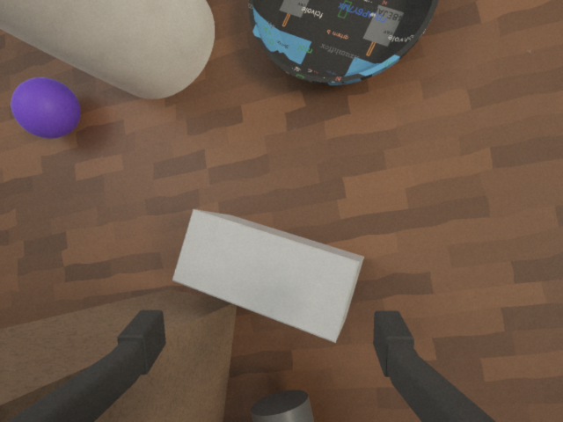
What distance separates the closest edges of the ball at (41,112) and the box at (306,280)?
5.0 inches
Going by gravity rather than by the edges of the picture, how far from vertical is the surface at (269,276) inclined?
90°
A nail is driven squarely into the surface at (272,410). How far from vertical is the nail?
90°
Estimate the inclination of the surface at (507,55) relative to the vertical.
90°
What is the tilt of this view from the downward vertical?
15°
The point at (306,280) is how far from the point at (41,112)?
7.9 inches
